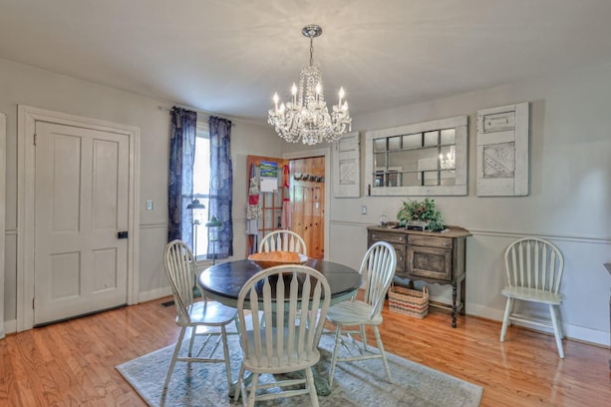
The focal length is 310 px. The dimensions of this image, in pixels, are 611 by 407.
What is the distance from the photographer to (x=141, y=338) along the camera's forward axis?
280 centimetres

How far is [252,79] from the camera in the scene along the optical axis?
10.2 feet

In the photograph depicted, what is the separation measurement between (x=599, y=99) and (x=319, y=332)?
3.25 m

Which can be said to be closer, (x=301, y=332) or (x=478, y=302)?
(x=301, y=332)

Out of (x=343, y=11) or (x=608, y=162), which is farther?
(x=608, y=162)

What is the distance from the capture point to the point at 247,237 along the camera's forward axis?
4.82 metres

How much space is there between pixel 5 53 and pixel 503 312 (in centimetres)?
531

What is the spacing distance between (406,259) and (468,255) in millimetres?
725

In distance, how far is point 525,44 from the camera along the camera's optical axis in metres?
2.41

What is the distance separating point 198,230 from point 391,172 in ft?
9.07

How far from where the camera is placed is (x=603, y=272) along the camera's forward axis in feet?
9.25

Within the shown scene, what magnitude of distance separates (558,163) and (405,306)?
82.8 inches

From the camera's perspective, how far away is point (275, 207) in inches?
204

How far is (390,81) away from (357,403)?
9.27 feet

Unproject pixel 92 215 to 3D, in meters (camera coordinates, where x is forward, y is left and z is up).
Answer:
(3.33, 2.32, -0.13)

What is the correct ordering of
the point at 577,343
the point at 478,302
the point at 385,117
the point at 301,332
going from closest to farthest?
the point at 301,332 < the point at 577,343 < the point at 478,302 < the point at 385,117

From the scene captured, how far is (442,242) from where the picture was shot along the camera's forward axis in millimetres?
3256

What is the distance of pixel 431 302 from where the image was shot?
371 cm

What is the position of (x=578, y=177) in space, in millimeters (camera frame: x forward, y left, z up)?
(2893, -2532, 245)

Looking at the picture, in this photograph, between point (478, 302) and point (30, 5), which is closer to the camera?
point (30, 5)

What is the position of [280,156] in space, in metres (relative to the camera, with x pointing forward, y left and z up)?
(5.36, 0.43, 0.82)

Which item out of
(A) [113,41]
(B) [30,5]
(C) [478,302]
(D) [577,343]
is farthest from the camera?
(C) [478,302]

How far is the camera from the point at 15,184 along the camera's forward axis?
2848 mm
